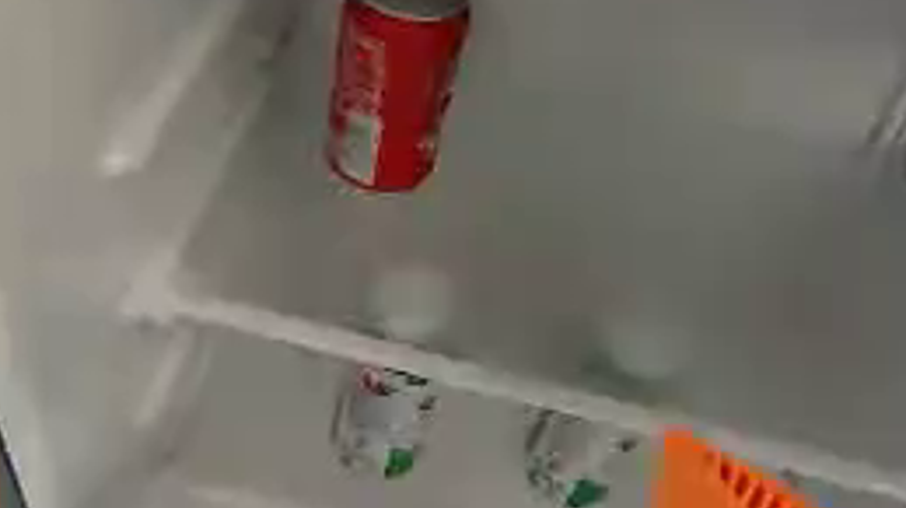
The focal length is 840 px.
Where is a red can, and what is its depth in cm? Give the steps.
Pixel: (407, 19)
Endpoints: (336, 63), (448, 91)
Size in pixels = sqrt((448 - 336)^2 + (91 - 63)^2) = 115 px
Actual size ≈ 5.3 cm
Distance from the camera = focal length * actual size / size in pixels = 840 * 5.3 / 115 = 38.7 cm
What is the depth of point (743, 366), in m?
0.413
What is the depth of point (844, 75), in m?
0.491
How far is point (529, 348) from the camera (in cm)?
41.9
